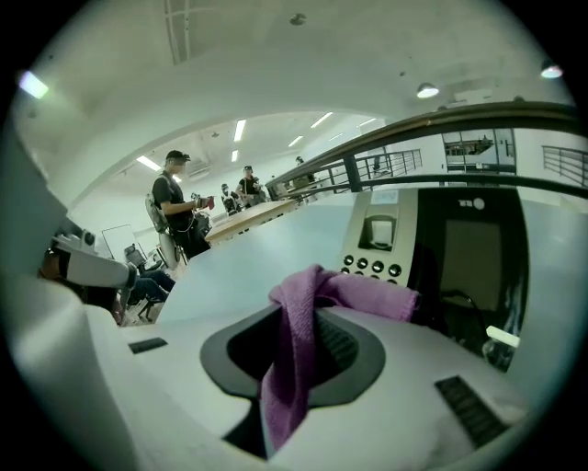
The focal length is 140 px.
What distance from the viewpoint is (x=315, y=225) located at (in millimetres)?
403

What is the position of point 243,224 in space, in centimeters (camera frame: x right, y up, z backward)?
(-42.0, 6.3, -108.4)

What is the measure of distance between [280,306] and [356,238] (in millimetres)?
86

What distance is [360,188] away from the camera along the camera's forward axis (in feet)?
2.383

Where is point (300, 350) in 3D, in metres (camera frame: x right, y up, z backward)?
(0.004, -0.083, -0.079)

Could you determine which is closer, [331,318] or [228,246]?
[331,318]

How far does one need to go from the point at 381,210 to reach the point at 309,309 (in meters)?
0.103

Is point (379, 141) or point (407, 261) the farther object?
point (379, 141)

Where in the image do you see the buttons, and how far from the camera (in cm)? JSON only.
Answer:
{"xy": [376, 266], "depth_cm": 9.7}

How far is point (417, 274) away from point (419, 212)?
4.8cm

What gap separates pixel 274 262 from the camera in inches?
11.00

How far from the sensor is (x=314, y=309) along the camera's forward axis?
89 millimetres

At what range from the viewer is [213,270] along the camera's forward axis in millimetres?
329

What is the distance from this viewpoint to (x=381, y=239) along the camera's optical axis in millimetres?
104

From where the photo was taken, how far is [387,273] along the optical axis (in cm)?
8.9

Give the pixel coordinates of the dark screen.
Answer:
[474,254]

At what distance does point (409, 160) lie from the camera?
3.886 metres

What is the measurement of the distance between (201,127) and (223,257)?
2265 mm

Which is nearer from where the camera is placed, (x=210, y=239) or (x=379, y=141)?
(x=379, y=141)
